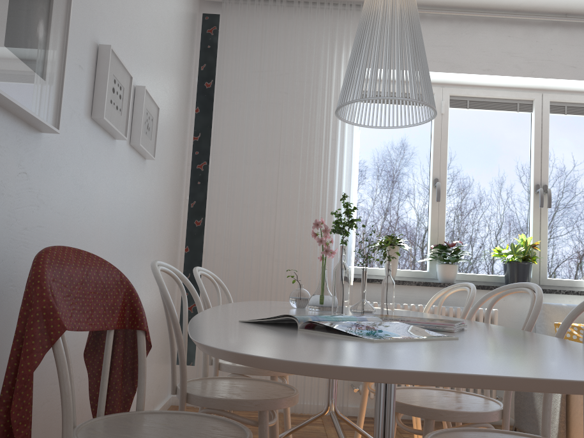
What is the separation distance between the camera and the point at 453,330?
137 cm

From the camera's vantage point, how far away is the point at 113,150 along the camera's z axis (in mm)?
2280

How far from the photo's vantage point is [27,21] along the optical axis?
54.7 inches

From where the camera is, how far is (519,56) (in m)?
4.15

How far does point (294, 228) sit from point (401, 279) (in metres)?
0.92

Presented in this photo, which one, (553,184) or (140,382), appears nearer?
(140,382)

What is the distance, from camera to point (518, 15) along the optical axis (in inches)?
162

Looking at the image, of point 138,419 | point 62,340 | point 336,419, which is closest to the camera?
point 62,340

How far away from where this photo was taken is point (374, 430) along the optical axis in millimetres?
1216

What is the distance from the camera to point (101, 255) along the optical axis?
2.20 m

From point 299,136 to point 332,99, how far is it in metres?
0.36

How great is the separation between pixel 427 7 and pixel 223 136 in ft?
5.74

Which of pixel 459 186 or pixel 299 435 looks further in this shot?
pixel 459 186

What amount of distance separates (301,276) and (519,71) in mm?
2163

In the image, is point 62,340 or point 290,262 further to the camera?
point 290,262

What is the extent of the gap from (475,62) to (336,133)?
3.80 ft

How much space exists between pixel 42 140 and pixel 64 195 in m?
0.24

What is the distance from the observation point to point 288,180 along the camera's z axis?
13.0 ft

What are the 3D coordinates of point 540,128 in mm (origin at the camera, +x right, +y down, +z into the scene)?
(1876, -680, 4319)

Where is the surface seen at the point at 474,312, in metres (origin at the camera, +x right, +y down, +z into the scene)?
(0.69, 0.35, 2.14)

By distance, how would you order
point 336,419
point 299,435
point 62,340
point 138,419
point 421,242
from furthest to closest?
point 421,242 → point 299,435 → point 336,419 → point 138,419 → point 62,340

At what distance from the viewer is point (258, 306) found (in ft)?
7.21

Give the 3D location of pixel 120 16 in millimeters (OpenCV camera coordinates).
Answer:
(-691, -818, 2287)
